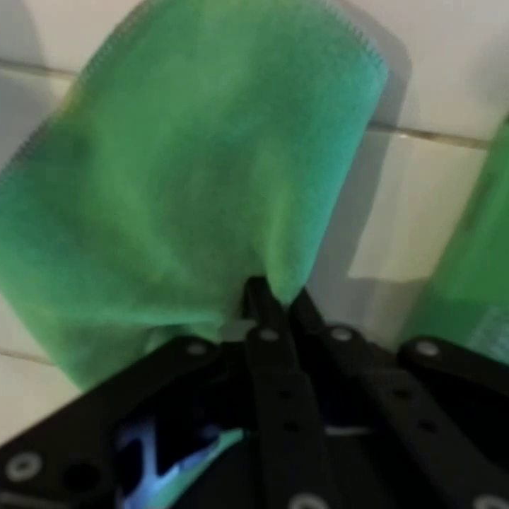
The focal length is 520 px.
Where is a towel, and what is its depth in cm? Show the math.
Position in the image: (161, 196)
Endpoints: (72, 87), (307, 276)
Size in the image = √((307 - 72)² + (276 - 87)²) = 302 px
True size ≈ 9.1 cm
Distance = focal length × true size / size in the image = 520 × 9.1 / 302 = 15.7 cm
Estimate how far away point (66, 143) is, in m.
0.163
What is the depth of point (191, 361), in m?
0.115
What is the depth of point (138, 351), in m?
0.176
